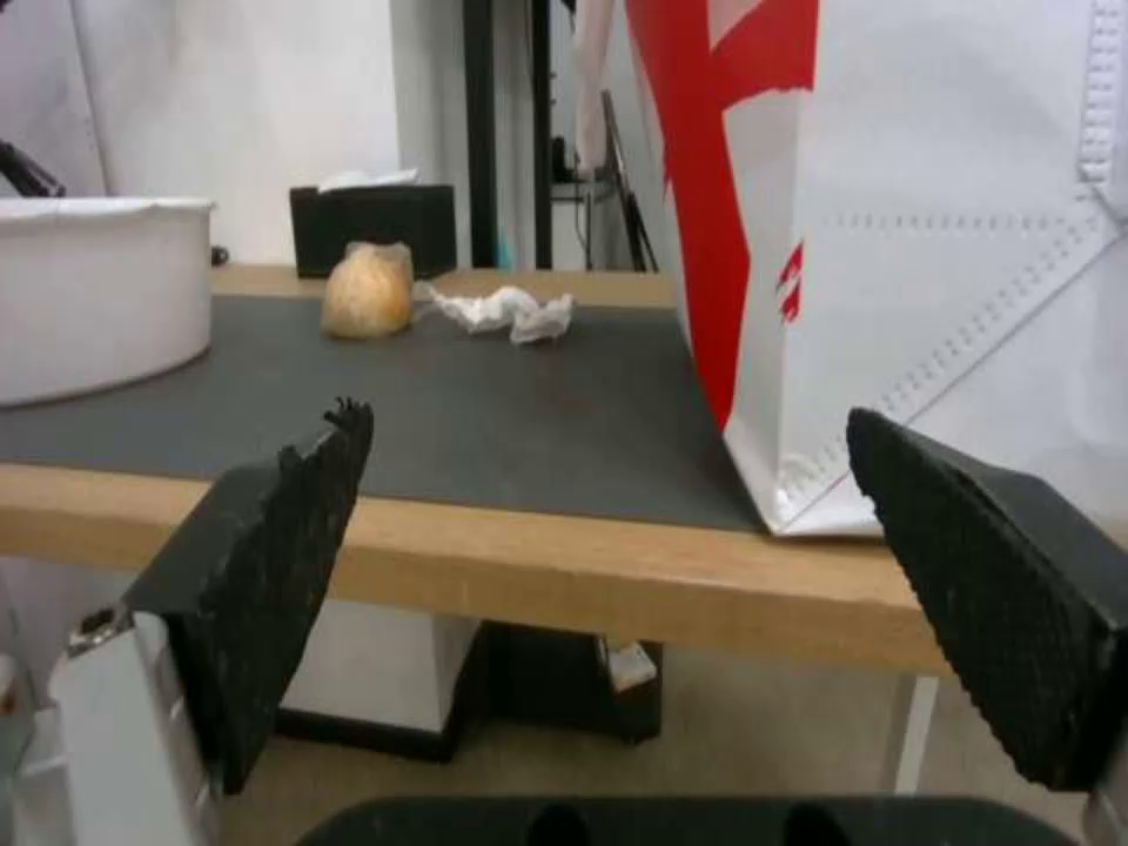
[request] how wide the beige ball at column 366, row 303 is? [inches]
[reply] roughly 2.9 in
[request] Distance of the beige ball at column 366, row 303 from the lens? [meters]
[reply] The beige ball at column 366, row 303 sits about 0.499 m away.
